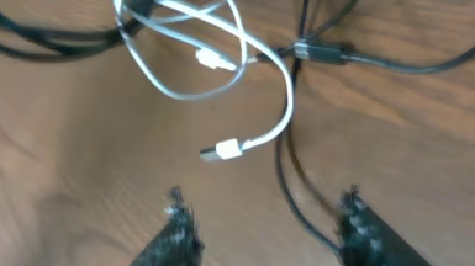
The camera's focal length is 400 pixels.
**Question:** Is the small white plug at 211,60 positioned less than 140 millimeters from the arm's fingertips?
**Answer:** No.

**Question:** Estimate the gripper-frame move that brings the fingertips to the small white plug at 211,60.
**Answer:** Left by 44 millimeters / down by 56 millimeters / forward by 291 millimeters.

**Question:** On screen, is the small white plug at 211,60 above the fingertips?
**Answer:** Yes.

